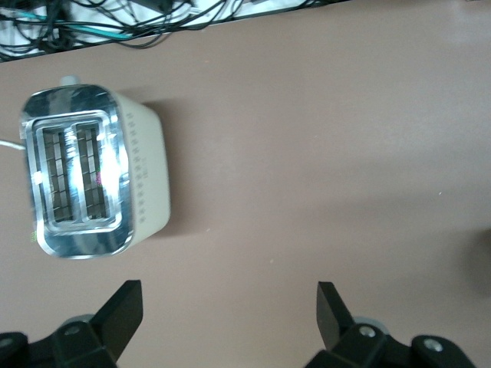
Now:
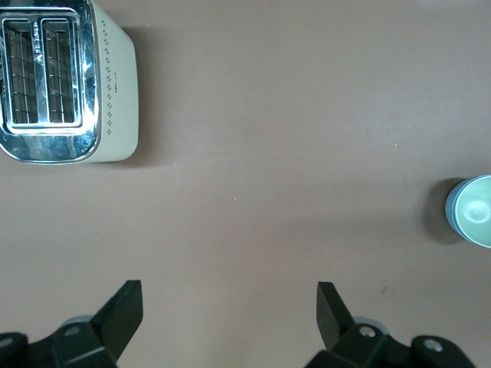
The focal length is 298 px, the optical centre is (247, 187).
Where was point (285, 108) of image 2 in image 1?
[315, 164]
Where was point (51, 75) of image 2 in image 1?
[85, 172]
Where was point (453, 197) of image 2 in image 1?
out of view
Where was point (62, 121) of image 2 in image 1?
[98, 216]
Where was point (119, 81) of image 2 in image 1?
[148, 165]
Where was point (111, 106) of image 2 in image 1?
[142, 194]
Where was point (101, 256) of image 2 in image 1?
[144, 324]
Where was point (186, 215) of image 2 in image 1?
[224, 280]
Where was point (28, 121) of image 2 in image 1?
[67, 217]
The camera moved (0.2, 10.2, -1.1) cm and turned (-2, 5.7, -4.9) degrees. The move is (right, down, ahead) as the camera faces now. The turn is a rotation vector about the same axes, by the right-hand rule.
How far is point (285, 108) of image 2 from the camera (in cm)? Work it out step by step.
In image 1: (315, 164)
Lens distortion: small
Without the rotation = (315, 164) rotated by (2, -5.7, 4.9) degrees = (287, 159)
Parallax in y = 159 − 108 = 51 px
Pixels from centre = 159 − 187 = -28 px
Depth = (focal length × move down − pixels from centre × move ahead) ÷ parallax = (298 × 10.2 − (-28) × (-1.1)) ÷ 51 = (3039.6 − 30.8) ÷ 51 = 3008.8 ÷ 51 = 59.0 cm
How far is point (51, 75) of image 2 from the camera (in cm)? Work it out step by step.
In image 1: (85, 172)
Lens distortion: small
Without the rotation = (85, 172) rotated by (2, -5.7, 4.9) degrees = (46, 144)
Parallax in y = 144 − 75 = 69 px
Pixels from centre = 144 − 187 = -43 px
Depth = (focal length × move down − pixels from centre × move ahead) ÷ parallax = (298 × 10.2 − (-43) × (-1.1)) ÷ 69 = (3039.6 − 47.3) ÷ 69 = 2992.3 ÷ 69 = 43.4 cm
